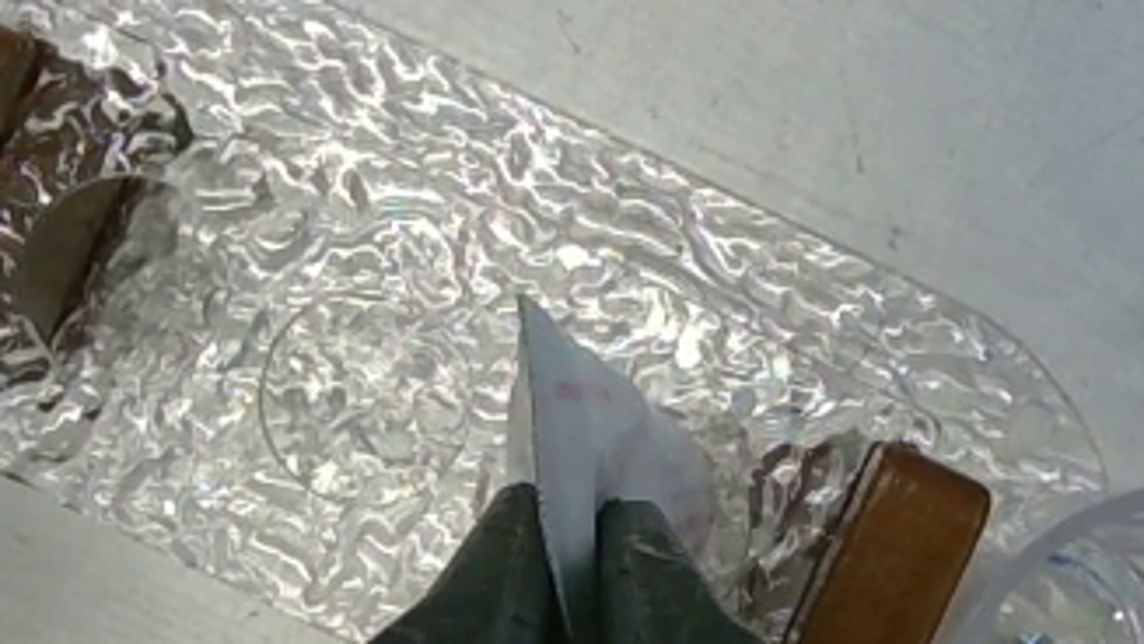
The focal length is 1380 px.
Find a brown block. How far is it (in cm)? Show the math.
Position in the image: (907, 533)
Edge pixels: (825, 554), (945, 611)
Span in pixels = sqrt((945 - 825)**2 + (611 - 554)**2) = 133 px
Physical span ~ 2.0 cm
Depth = focal length * physical span / span in pixels = 1380 * 2.0 / 133 = 20.8 cm
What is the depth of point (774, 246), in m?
0.30
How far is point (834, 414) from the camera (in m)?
0.29
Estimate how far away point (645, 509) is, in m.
0.14
